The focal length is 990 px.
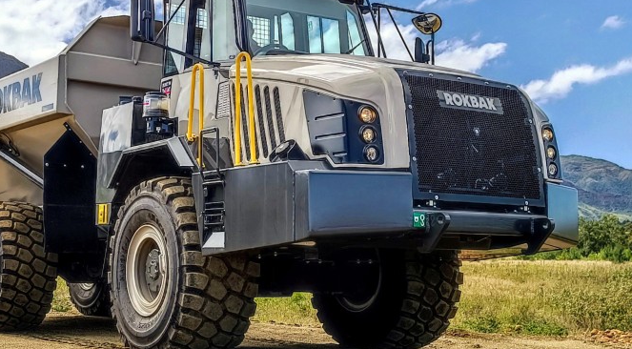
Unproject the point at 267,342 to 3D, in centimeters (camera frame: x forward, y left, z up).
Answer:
(1047, 52, -178)

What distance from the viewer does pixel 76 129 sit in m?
10.8

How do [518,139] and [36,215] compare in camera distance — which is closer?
[518,139]

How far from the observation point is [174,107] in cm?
900

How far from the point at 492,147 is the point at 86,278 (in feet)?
19.6

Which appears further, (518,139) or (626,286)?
(626,286)

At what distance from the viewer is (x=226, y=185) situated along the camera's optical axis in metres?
7.63

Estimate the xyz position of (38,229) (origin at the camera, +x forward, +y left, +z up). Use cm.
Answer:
(1168, 333, -66)

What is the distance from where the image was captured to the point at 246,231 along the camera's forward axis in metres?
7.33

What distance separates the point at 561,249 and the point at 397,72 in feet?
6.71

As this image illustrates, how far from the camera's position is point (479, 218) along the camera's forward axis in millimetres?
7305

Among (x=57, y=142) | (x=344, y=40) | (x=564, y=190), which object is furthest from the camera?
(x=57, y=142)

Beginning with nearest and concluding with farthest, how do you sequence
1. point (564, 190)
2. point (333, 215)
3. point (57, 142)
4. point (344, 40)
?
point (333, 215)
point (564, 190)
point (344, 40)
point (57, 142)

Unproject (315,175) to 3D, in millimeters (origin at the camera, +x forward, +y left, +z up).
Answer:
(6763, 8, -9)

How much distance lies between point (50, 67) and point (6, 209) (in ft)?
6.91

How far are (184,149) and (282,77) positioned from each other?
1.10 metres

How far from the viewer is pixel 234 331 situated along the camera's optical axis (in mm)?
7979

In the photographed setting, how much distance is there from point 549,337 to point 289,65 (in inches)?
220

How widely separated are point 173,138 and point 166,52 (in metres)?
1.58

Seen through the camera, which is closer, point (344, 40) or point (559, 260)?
point (344, 40)

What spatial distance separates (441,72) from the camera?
771cm

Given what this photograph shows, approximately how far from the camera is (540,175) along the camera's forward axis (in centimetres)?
786

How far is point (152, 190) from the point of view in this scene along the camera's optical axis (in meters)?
8.39
